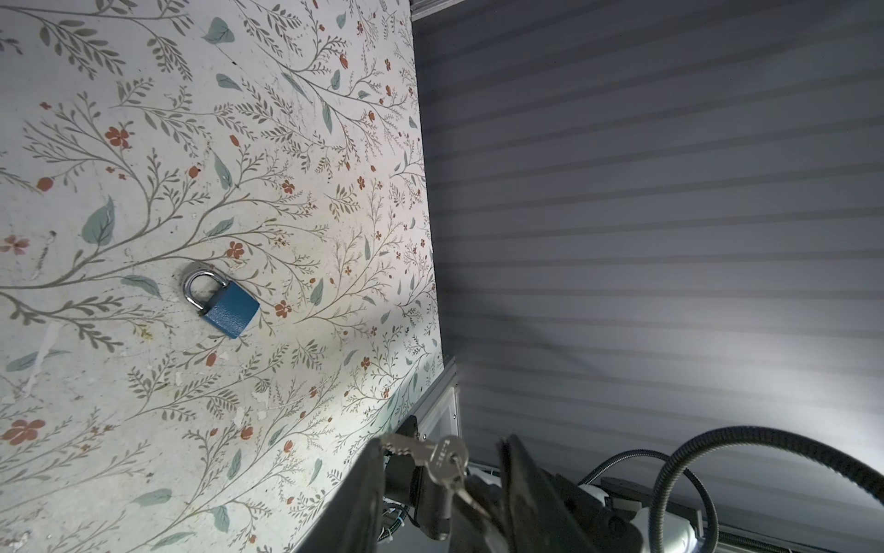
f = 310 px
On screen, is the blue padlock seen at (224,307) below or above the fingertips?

Above

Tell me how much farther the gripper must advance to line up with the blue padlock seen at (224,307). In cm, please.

17.2 centimeters

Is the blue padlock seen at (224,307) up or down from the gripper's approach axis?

Down

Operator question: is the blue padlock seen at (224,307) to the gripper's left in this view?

Yes

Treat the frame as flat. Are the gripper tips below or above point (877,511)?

Above

